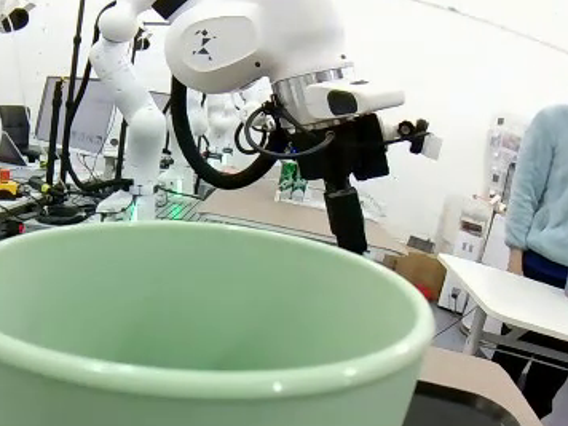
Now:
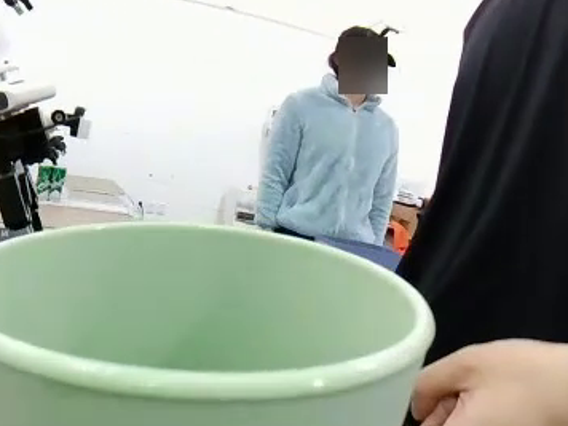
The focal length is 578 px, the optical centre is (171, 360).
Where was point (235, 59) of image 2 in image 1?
[460, 62]
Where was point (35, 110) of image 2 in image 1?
[372, 118]
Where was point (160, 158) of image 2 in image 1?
hidden
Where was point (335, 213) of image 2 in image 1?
out of view
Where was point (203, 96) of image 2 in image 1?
[429, 98]
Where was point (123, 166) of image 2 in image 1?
hidden
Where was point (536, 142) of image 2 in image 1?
out of view
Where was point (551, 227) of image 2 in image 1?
out of view
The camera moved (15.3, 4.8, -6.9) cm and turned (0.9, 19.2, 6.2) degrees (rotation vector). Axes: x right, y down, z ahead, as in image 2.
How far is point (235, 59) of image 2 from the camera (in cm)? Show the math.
Same point in image 1: (460, 62)
Lens distortion: too large to triangulate
Estimated depth: about 465.1 cm
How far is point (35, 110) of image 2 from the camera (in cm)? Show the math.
Same point in image 1: (372, 118)
Lens distortion: too large to triangulate
Estimated depth: about 61.4 cm
